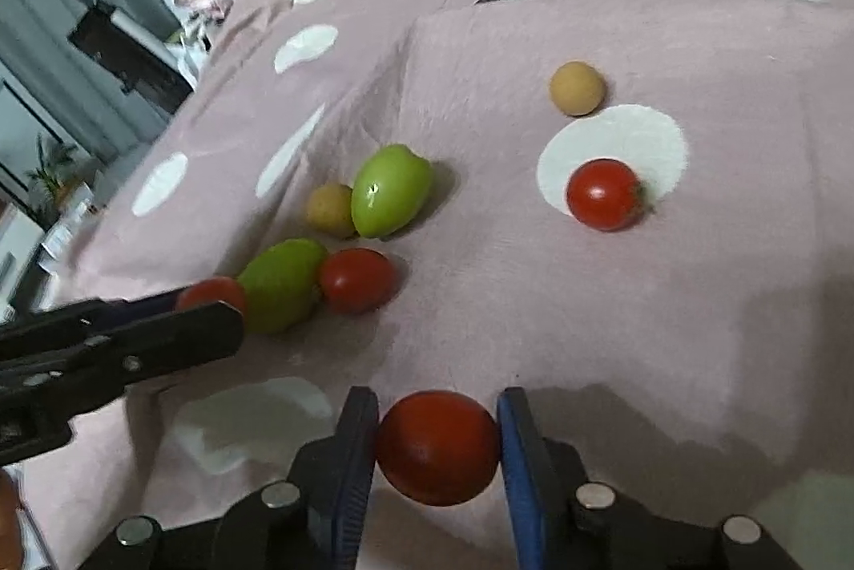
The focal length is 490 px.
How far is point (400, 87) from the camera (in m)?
0.28
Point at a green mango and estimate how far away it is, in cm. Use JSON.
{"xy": [392, 183], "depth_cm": 21.4}
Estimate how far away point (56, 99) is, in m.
1.65
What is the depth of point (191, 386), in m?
0.20
